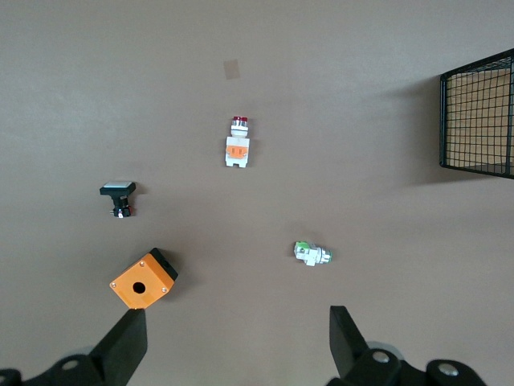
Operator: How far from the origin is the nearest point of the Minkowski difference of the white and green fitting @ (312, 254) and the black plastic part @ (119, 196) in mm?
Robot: 297
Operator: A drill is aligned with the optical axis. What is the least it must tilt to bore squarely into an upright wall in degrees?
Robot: 80
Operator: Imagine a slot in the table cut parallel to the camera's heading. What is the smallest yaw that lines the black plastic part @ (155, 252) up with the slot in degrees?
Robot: 44
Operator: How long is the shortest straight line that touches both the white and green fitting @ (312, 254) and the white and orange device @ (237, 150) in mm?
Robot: 163
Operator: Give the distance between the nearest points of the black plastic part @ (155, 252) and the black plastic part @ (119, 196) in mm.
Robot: 73
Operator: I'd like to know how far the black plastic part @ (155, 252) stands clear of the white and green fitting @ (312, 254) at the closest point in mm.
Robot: 218
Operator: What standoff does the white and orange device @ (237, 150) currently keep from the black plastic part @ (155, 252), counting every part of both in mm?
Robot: 205
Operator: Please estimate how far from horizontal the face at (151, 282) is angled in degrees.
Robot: 3
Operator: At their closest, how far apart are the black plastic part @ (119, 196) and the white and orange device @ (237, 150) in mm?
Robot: 167
